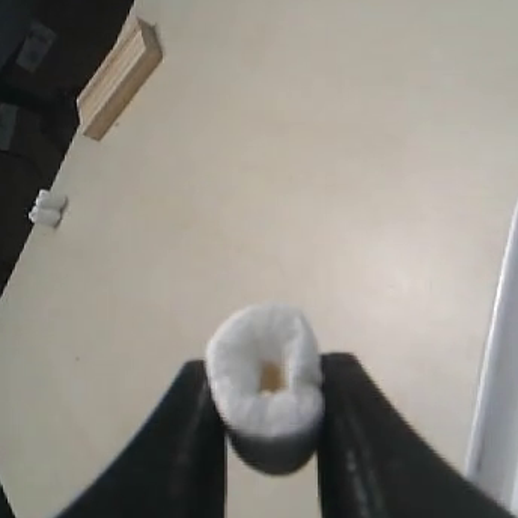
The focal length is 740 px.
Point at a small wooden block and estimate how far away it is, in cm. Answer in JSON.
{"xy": [133, 59], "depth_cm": 65.7}
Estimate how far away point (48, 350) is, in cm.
64.7
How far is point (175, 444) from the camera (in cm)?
8.9
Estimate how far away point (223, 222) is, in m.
0.502
